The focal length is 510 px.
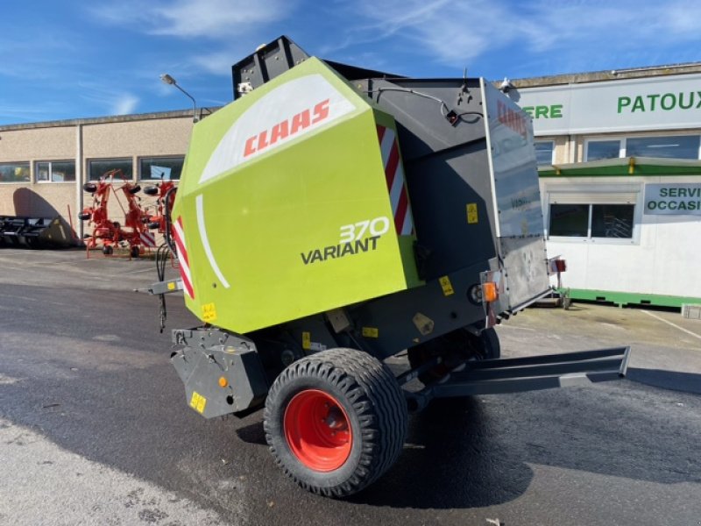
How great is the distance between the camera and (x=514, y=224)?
3463 mm

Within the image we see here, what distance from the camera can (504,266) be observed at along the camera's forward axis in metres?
3.23

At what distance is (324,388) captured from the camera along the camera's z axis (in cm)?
306

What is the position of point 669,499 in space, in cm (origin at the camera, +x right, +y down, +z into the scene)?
(199, 147, 316)

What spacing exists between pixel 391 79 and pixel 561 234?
895cm

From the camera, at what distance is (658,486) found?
3.31m

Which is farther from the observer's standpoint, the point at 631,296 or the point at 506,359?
the point at 631,296

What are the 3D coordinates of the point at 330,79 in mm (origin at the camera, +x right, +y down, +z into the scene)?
(-124, -1158, 3197)

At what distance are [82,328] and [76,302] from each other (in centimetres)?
241

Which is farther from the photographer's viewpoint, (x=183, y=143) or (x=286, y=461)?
(x=183, y=143)

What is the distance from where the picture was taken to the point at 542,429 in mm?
4230

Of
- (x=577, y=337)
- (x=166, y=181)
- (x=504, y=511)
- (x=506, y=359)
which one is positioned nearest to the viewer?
(x=504, y=511)

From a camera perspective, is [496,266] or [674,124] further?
[674,124]

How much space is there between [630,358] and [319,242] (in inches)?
204

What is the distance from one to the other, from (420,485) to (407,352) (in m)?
1.39

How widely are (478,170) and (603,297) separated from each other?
28.8 feet

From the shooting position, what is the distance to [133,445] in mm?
3822

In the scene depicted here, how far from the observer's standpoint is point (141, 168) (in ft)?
66.6

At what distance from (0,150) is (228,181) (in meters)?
26.4

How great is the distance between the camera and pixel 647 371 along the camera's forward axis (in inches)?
235

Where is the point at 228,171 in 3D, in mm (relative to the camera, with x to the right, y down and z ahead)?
(-842, -631, 3490)

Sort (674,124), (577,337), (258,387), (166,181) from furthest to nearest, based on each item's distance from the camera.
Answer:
(166,181) > (674,124) > (577,337) > (258,387)

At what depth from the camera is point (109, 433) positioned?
13.3 feet
